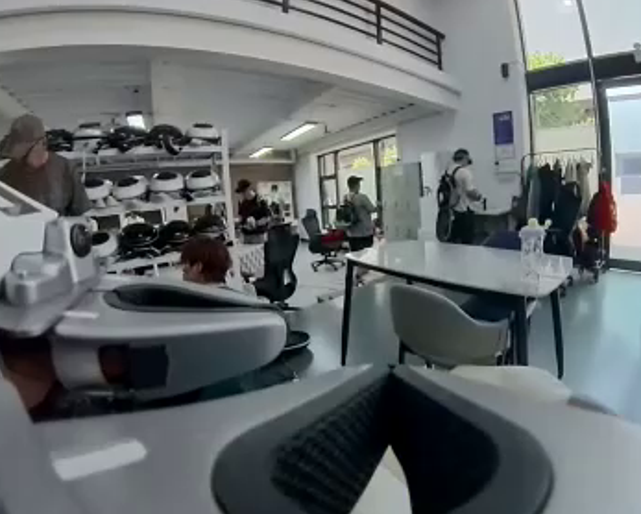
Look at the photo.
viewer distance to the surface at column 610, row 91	1.73 m.
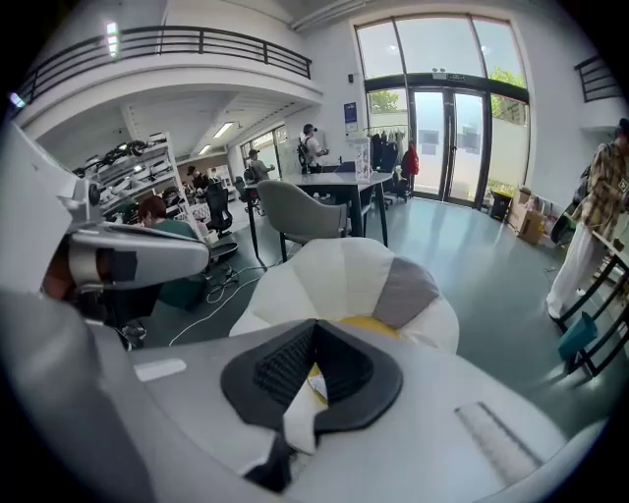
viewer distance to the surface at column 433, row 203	2.48 m.
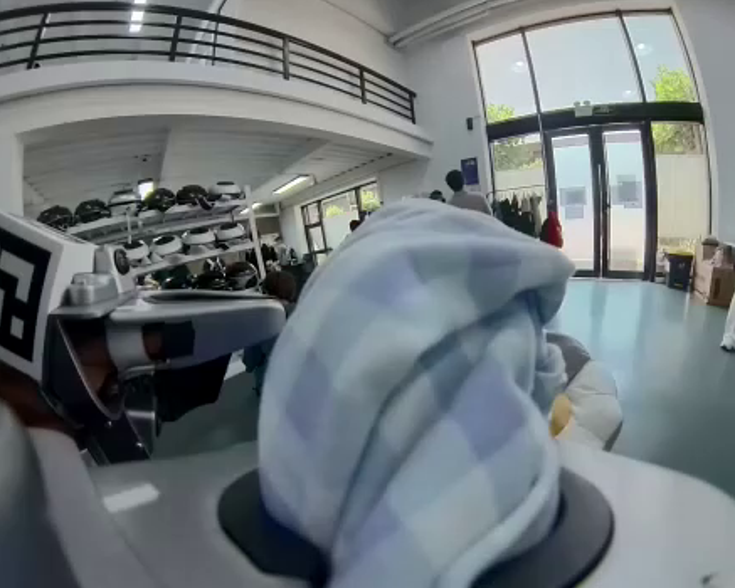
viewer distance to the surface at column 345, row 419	0.07 m.
